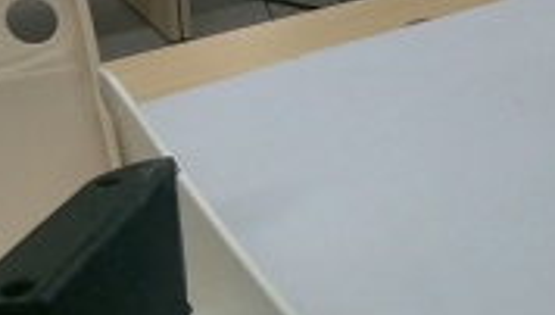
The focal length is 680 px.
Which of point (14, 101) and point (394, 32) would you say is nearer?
point (14, 101)

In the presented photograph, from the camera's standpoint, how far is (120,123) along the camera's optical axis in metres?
0.286

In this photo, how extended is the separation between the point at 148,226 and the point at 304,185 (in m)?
0.284

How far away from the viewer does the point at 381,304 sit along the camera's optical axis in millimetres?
298

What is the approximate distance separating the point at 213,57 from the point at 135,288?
1.506ft

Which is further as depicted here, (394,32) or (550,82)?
(394,32)

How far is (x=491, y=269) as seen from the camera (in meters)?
0.308

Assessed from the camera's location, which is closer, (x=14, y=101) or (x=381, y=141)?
(x=14, y=101)

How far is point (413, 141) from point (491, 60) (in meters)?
0.117

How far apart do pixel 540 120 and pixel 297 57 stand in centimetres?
17.8

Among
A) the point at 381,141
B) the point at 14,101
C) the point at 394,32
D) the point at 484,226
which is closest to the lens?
the point at 14,101

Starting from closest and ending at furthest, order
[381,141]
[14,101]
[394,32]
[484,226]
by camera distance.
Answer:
1. [14,101]
2. [484,226]
3. [381,141]
4. [394,32]

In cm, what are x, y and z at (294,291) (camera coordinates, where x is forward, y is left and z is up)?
(30.9, -0.9, -6.0)

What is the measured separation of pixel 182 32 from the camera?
1702 millimetres

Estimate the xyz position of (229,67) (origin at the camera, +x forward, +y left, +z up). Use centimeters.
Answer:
(51.9, 3.4, 6.8)

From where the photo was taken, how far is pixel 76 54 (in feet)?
0.913

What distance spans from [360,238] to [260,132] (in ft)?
0.365

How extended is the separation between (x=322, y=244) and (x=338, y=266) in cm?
1.7

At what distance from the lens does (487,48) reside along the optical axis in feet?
1.580

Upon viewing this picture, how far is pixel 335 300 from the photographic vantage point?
30.2 centimetres

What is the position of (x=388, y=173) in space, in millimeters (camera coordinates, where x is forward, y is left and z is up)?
(374, -62, -9)

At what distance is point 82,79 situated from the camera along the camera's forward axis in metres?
0.281

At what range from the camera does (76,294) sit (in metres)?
0.071
